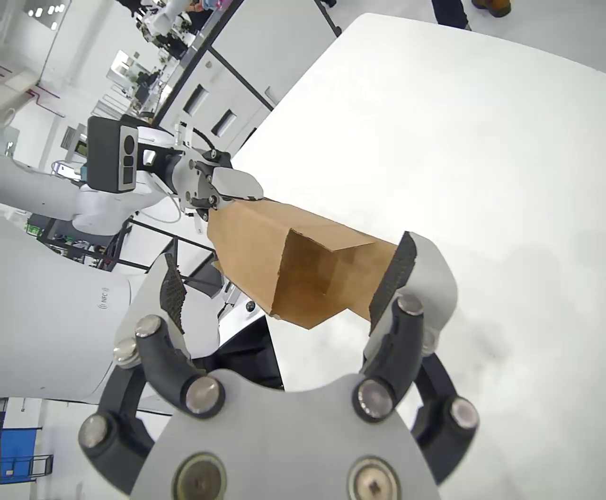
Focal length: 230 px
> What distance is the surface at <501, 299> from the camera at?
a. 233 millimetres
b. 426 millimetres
a. 233 millimetres
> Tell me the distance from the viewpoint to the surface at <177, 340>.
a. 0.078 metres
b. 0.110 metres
a. 0.078 metres
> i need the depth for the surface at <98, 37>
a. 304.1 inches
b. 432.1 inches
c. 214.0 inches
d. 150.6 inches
d. 150.6 inches
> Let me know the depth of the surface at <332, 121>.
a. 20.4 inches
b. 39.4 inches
a. 20.4 inches
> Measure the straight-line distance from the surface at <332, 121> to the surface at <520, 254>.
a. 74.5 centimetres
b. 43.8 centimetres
b. 43.8 centimetres
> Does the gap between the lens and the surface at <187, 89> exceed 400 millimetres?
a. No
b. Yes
b. Yes
